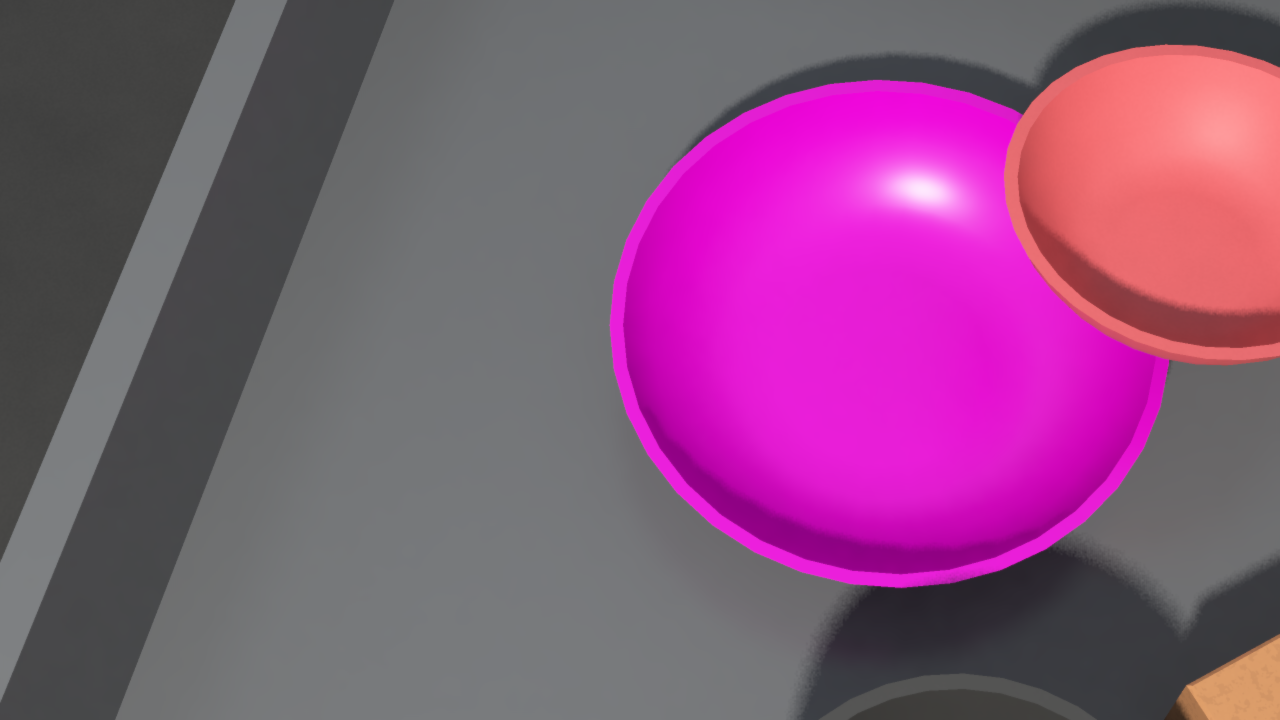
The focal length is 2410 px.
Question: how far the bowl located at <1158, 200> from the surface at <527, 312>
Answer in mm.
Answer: 149 mm

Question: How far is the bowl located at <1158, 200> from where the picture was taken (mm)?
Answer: 547 mm

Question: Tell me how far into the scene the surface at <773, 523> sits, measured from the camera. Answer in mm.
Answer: 537 mm

